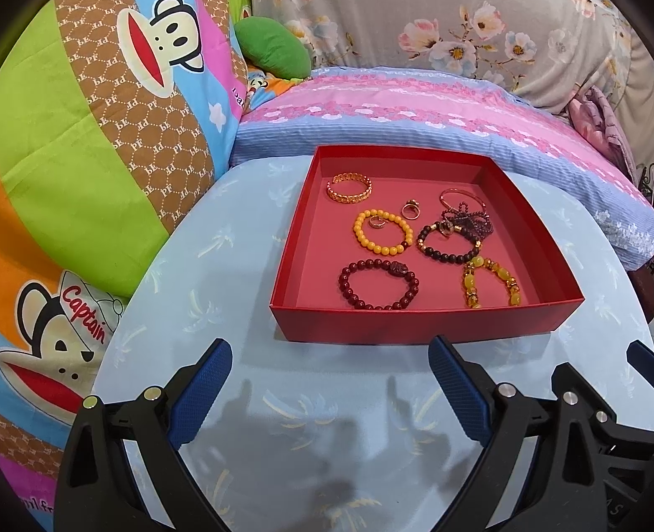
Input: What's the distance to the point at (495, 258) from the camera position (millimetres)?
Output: 222mm
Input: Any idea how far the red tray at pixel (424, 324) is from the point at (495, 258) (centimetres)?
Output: 14.0cm
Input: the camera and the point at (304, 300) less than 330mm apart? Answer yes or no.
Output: yes
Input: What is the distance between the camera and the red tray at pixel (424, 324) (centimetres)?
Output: 14.9cm
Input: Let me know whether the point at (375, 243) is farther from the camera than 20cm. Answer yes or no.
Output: yes
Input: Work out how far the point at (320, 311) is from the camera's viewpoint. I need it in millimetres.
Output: 147mm
